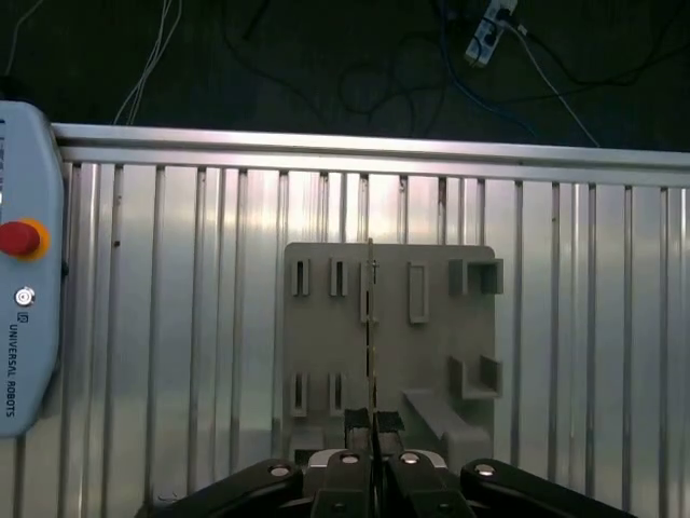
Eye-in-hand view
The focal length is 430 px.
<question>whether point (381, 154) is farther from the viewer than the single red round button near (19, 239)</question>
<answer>Yep.</answer>
